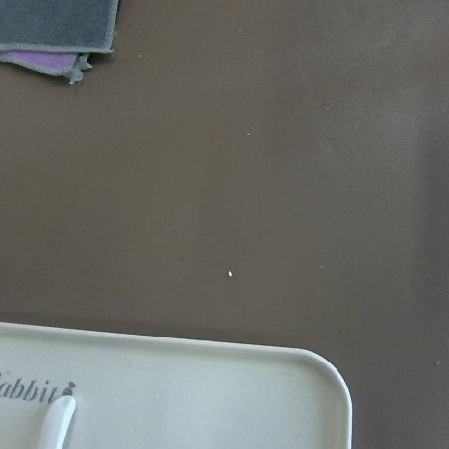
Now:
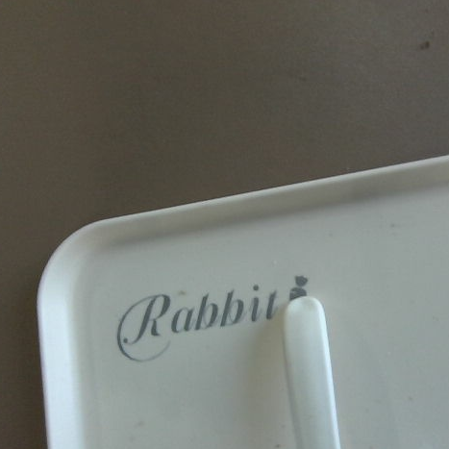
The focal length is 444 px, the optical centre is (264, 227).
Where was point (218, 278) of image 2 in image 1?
[29, 370]
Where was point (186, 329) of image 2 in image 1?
[4, 395]
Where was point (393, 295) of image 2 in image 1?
[117, 409]
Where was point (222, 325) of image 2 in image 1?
[24, 399]
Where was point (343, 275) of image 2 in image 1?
[95, 388]
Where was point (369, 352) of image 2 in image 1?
[94, 439]
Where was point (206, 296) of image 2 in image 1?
[20, 379]
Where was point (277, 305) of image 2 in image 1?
[55, 396]
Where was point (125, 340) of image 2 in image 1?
out of view
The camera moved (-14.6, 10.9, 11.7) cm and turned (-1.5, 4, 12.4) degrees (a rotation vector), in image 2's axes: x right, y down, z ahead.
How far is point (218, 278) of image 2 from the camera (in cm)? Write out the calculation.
In image 1: (29, 370)
Lens distortion: small
With the camera's turn undone = (29, 370) rotated by (1.5, -4, -12.4) degrees = (27, 414)
Parallax in x = 27 - 218 = -191 px
Pixels from centre = 27 - 264 = -237 px
Depth = (focal length * move right - pixels from centre * move ahead) / parallax = (444 * (-14.6) - (-237) * 11.7) / (-191) = (-6482.4 - (-2772.9)) / (-191) = -3709.5 / (-191) = 19.4 cm
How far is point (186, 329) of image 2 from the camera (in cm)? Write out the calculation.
In image 1: (4, 395)
Lens distortion: small
With the camera's turn undone = (4, 395) rotated by (1.5, -4, -12.4) degrees = (7, 445)
Parallax in x = 7 - 186 = -179 px
Pixels from centre = 7 - 264 = -257 px
Depth = (focal length * move right - pixels from centre * move ahead) / parallax = (444 * (-14.6) - (-257) * 11.7) / (-179) = (-6482.4 - (-3006.9)) / (-179) = -3475.5 / (-179) = 19.4 cm
